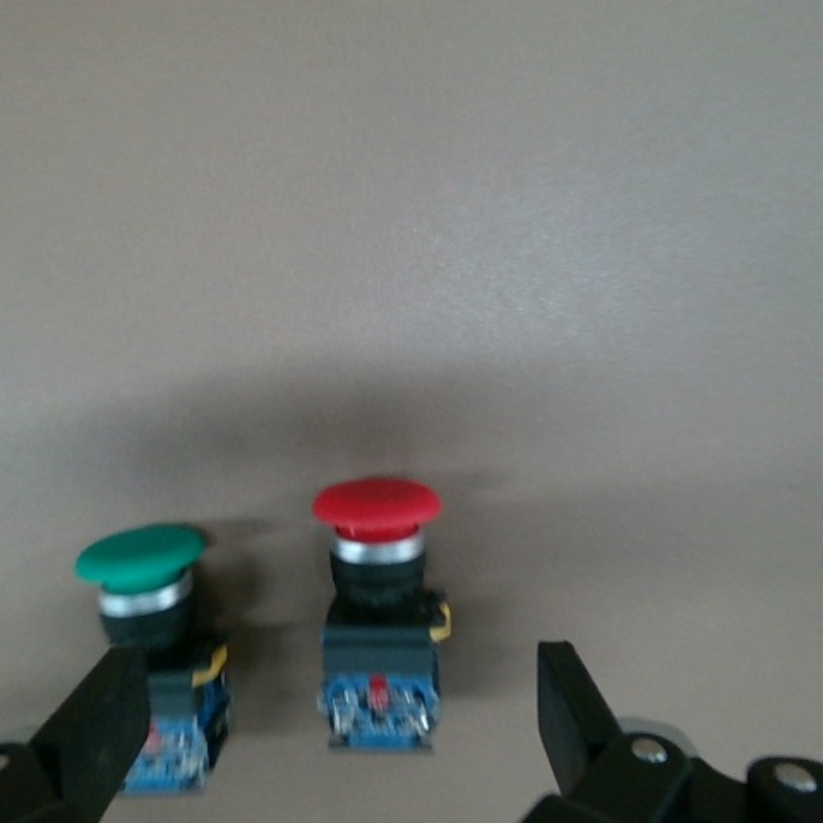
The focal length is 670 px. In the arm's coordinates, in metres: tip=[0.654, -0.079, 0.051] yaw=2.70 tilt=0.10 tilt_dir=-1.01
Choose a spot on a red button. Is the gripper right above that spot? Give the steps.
Red button: pixel (379, 619)
Where the gripper would land: (359, 604)
Error right in the image: about 0.006 m
Error up in the image: about -0.005 m
Image right, in the arm's axes = (cos(yaw), sin(yaw)) = (cos(2.70), sin(2.70)) = (-0.904, 0.427)
Image up, in the arm's axes = (-sin(yaw), cos(yaw)) = (-0.427, -0.904)
Move = error right * image right + error up * image up = 0.006 * (-0.904, 0.427) + (-0.005) * (-0.427, -0.904) = (-0.003, 0.007) m
New position = tip + move = (0.654, -0.079) + (-0.003, 0.007) = (0.651, -0.072) m
Length of the move = sqrt((-0.003)^2 + 0.007^2) = 0.008 m
Lined up (within 0.02 m)? 0.008 < 0.02, so yes
